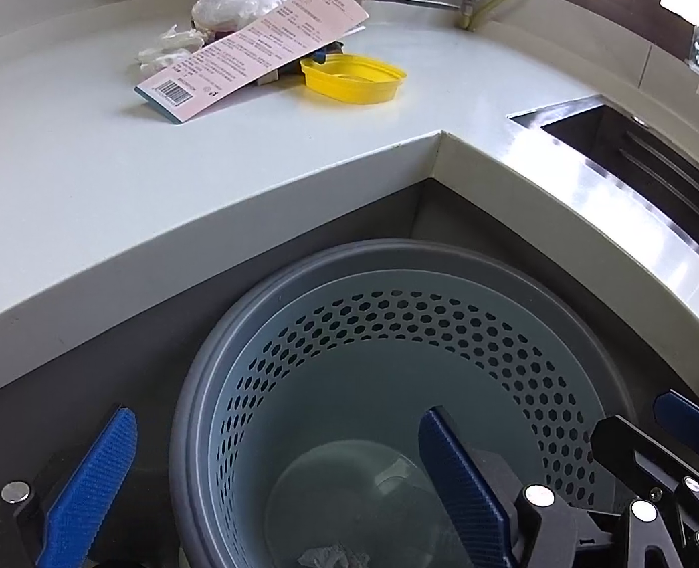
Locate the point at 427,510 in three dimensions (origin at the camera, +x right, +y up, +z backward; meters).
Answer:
(0.089, -0.229, -0.373)

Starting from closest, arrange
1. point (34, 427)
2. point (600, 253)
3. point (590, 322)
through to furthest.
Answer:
point (34, 427)
point (600, 253)
point (590, 322)

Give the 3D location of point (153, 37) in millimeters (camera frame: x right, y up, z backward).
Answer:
(-227, 312, -398)

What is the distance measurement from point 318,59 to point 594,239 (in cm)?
23.2

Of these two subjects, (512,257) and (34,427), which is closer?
(34,427)

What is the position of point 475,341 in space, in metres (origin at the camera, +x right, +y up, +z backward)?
(0.098, -0.043, -0.305)

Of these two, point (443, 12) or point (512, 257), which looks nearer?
point (512, 257)

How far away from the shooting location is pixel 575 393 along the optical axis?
24.7cm

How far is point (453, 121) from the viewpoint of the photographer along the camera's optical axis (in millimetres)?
274

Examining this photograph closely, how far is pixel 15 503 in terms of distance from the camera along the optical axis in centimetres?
5.0

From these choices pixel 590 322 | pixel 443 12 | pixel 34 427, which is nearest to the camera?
pixel 34 427

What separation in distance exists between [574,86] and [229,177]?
0.60m

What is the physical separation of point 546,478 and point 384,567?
177 millimetres

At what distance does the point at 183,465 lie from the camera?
0.15 m

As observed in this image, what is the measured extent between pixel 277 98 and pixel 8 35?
1.698 feet

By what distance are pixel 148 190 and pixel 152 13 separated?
0.59 meters

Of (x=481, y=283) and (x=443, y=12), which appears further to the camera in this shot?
(x=443, y=12)

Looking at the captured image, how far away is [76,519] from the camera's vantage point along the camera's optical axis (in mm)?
59

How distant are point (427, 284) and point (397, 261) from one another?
0.03m

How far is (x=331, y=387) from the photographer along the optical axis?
335 mm

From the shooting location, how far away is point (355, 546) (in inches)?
13.16

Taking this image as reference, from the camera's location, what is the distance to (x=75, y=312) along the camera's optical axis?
0.13m

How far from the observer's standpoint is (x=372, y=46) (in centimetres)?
42.2
